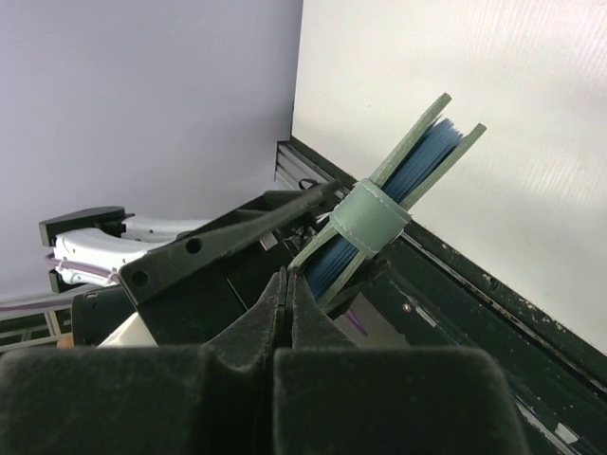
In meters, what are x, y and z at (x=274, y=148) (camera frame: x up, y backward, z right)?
(0.176, -0.810, -0.068)

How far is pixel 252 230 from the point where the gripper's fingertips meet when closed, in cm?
4.4

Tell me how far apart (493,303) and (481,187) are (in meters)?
0.119

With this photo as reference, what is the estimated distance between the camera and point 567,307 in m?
0.303

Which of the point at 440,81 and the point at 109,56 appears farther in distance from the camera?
the point at 109,56

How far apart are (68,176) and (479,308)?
2.290 ft

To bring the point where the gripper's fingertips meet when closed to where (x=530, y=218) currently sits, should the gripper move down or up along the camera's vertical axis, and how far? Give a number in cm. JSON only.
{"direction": "up", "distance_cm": 2.9}

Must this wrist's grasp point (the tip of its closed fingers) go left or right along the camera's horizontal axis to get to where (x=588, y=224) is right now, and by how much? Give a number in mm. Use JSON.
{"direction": "right", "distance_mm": 222}

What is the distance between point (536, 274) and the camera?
324 millimetres

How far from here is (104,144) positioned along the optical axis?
66.9 centimetres

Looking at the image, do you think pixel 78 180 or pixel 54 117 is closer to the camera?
pixel 54 117

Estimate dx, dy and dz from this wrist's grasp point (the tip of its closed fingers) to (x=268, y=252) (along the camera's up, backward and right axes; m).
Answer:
(0.006, -0.065, -0.015)

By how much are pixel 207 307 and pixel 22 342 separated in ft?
9.517

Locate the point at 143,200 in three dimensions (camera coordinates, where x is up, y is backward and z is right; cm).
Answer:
(5.9, -74.8, -32.8)

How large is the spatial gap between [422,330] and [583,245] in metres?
0.225

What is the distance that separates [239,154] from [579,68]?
616 mm

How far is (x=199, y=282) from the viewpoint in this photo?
19.6cm

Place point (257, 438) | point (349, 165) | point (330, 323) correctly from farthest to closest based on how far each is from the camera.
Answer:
point (349, 165) > point (330, 323) > point (257, 438)

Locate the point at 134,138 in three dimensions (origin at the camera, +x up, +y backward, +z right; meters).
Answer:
(0.168, -0.685, -0.318)

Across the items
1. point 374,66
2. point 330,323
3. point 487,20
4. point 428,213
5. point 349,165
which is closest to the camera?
point 330,323

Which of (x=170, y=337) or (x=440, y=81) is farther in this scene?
(x=440, y=81)

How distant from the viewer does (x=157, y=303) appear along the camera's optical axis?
190mm

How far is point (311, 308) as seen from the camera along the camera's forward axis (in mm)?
102

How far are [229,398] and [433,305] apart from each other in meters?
0.436

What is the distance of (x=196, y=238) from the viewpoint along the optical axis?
0.193m

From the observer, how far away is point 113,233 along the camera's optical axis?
0.502m

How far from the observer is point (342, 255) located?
0.472 ft
